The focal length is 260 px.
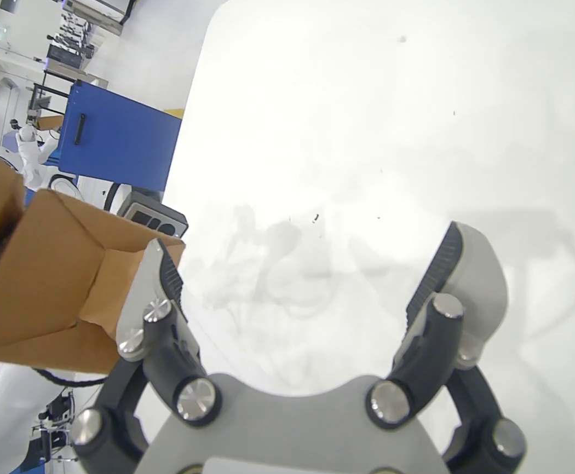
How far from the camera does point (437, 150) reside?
0.22 metres

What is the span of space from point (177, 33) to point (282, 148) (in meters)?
3.47

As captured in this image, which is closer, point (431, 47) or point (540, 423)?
point (540, 423)

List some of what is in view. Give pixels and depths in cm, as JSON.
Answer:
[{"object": "carton", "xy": [47, 275], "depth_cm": 12.9}]

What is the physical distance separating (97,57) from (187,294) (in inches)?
266.27

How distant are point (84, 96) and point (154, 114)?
0.30 m

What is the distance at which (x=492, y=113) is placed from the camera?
7.70 inches

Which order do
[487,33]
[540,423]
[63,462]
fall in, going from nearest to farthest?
[540,423]
[487,33]
[63,462]

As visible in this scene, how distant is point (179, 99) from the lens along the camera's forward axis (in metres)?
2.42

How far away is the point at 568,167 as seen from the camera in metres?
0.16

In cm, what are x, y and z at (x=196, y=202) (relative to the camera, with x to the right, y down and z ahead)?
(-17.1, -6.8, 51.1)

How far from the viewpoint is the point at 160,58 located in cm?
305.0

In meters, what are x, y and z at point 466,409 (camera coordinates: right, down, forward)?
(0.051, 0.049, 0.074)

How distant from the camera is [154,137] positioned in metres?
1.32

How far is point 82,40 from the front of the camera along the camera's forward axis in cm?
449.6

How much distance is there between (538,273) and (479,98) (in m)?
0.14

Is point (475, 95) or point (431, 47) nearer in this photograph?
point (475, 95)

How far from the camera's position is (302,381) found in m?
0.30
